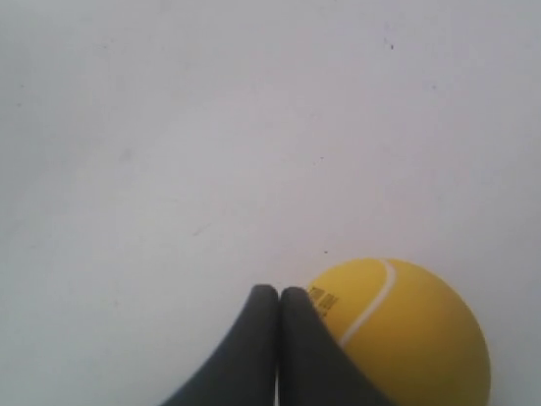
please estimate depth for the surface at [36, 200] Approximately 192 mm.
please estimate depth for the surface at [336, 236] Approximately 182 mm.
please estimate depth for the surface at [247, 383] Approximately 76 mm.
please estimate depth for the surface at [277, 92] Approximately 203 mm.
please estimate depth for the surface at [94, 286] Approximately 179 mm.
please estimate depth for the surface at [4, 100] Approximately 207 mm.
